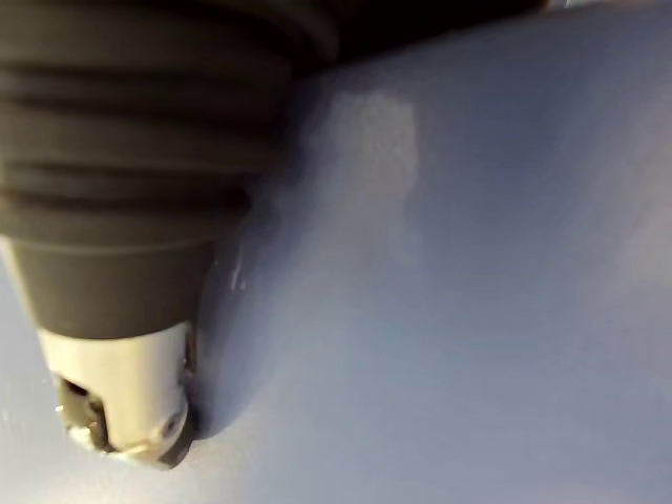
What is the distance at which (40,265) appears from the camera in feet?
0.347

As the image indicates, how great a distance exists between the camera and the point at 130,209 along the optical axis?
97 millimetres

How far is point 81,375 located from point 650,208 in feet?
0.721

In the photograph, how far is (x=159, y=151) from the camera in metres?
0.088

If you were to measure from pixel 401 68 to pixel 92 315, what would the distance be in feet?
0.472

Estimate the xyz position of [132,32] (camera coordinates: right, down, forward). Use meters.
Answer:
(-0.042, -0.051, 0.068)

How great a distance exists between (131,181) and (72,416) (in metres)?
0.091

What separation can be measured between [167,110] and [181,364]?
0.295 feet

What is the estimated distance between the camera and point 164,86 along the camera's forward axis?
0.081 meters

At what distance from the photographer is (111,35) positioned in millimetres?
66

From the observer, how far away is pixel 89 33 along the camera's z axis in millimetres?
62

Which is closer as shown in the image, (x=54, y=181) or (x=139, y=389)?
(x=54, y=181)

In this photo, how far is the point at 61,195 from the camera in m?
0.065

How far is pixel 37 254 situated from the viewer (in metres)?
0.090

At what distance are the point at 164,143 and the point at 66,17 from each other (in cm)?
3.6

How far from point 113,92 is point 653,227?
0.174 m

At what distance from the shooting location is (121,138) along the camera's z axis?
0.077 meters

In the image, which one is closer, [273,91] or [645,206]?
[273,91]

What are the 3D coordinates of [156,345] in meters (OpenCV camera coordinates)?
(-0.060, 0.029, 0.112)

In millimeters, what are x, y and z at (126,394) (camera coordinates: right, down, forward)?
(-71, 46, 112)

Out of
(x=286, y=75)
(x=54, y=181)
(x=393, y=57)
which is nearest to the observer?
(x=54, y=181)

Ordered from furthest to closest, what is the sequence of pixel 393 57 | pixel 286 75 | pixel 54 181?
pixel 393 57, pixel 286 75, pixel 54 181
